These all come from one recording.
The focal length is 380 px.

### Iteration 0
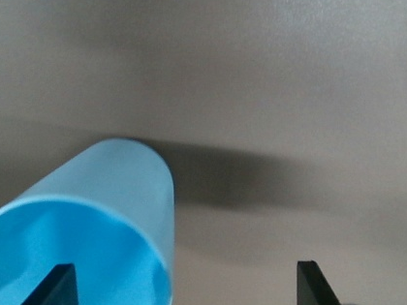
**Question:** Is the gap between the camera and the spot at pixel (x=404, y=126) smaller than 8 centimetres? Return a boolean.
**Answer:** false

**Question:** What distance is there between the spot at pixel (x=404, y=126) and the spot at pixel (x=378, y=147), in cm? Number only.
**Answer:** 1.8

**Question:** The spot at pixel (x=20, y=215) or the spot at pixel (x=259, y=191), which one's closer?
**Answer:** spot at pixel (x=20, y=215)


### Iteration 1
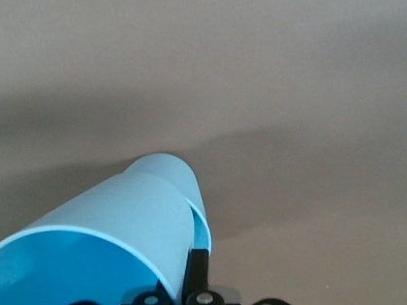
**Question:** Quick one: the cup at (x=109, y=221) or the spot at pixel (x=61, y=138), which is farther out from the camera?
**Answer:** spot at pixel (x=61, y=138)

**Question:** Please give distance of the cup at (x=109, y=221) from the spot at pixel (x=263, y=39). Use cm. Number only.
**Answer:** 18.0

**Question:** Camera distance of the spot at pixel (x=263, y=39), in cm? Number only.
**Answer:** 25.7

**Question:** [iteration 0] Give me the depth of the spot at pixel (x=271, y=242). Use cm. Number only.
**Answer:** 23.6

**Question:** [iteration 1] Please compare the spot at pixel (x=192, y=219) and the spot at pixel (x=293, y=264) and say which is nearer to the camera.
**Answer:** spot at pixel (x=192, y=219)

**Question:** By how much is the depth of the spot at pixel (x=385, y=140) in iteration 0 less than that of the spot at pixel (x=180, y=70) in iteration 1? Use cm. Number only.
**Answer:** 5.8

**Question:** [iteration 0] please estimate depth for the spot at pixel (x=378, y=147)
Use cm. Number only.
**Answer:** 20.8

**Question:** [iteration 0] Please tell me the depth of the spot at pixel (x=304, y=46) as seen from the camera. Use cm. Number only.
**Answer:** 18.8

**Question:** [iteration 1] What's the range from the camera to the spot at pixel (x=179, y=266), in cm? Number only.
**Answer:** 14.2

